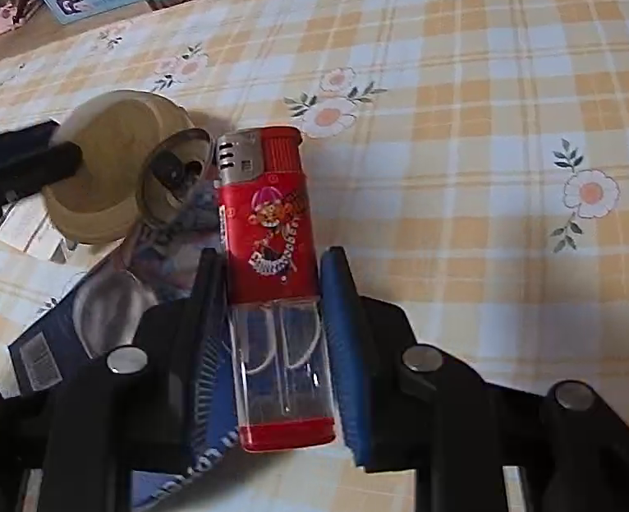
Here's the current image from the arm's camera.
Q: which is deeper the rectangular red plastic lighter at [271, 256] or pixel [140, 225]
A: pixel [140, 225]
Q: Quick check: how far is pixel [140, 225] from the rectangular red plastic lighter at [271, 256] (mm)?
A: 135 millimetres
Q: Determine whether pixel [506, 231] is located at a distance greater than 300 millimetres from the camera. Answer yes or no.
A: no
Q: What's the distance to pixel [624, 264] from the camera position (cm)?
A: 21.2 centimetres
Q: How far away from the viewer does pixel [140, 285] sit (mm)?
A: 226 millimetres
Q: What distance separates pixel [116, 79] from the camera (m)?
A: 0.478 metres
